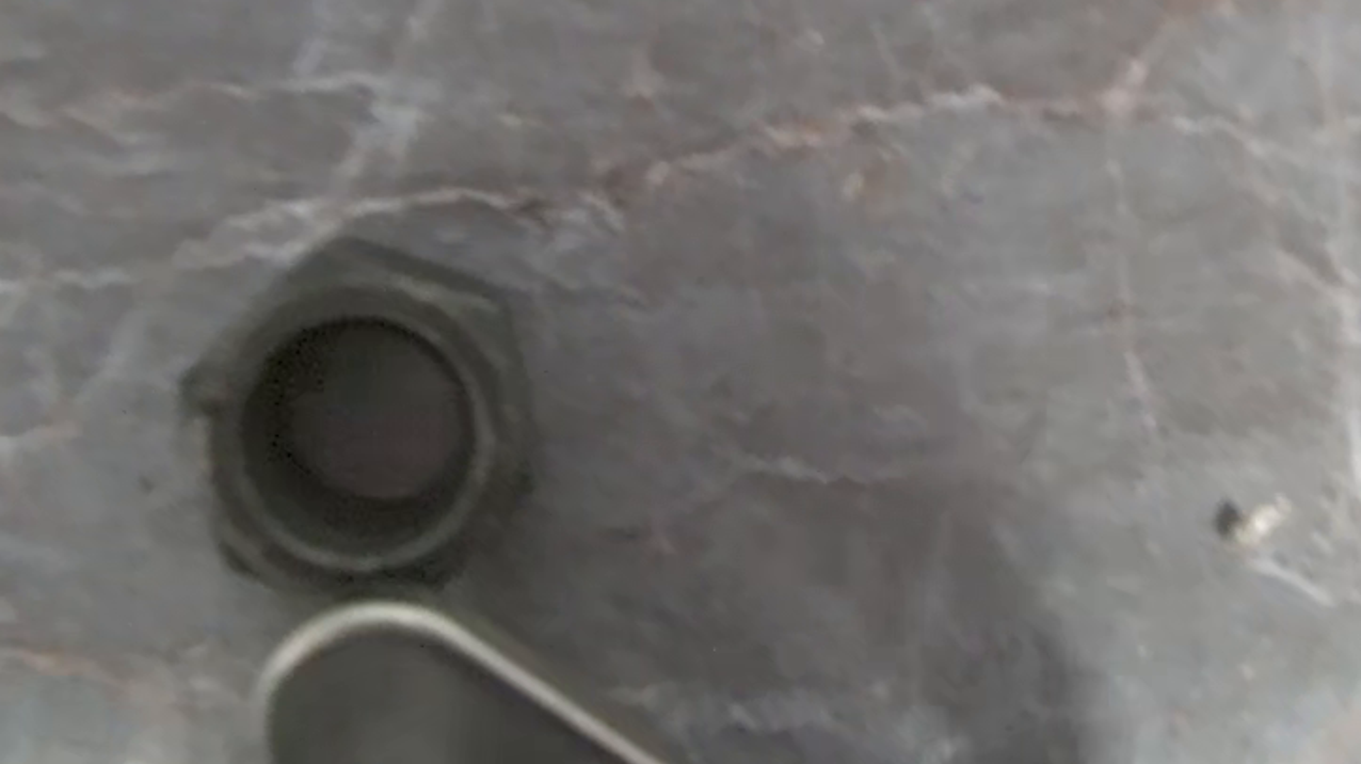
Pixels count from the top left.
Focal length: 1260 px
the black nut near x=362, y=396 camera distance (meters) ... 0.08
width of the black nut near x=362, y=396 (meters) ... 0.02
